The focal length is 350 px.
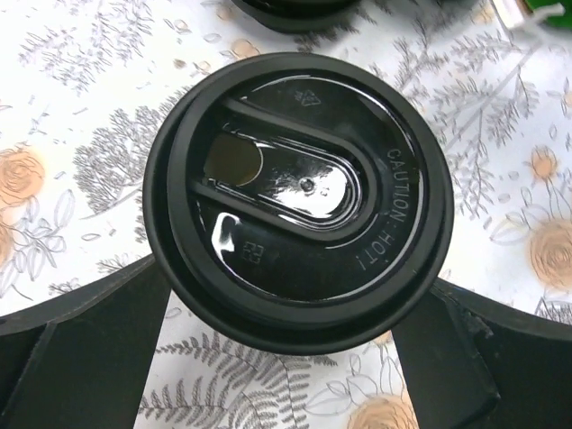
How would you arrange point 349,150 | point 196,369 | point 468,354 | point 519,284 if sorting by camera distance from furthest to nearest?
point 519,284
point 196,369
point 349,150
point 468,354

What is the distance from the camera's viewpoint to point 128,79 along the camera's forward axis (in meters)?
0.20

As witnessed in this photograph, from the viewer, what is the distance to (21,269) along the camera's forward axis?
178mm

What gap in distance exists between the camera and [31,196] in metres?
0.18

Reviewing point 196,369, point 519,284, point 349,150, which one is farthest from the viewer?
point 519,284

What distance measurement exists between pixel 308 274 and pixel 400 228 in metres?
0.03

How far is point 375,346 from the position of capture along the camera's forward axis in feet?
0.63

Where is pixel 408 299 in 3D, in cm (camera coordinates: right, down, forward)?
(3.4, 2.3, 9.7)

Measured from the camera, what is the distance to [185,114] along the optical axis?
0.331 feet

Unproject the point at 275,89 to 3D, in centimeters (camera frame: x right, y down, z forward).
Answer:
(-0.3, -3.8, 10.8)

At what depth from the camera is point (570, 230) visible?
0.21 m

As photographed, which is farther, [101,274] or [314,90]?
[101,274]

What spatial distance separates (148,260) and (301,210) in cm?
6.5

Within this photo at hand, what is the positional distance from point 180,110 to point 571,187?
0.23 metres

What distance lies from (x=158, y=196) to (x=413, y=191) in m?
0.07

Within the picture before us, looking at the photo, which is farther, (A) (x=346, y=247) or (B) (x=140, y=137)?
(B) (x=140, y=137)

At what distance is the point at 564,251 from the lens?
210 mm

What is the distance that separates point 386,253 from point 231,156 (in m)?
0.05

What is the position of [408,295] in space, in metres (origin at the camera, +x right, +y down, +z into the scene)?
(0.034, 0.022, 0.098)

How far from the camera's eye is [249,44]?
0.20 m

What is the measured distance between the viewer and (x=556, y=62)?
0.739 ft

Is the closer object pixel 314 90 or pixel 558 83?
pixel 314 90
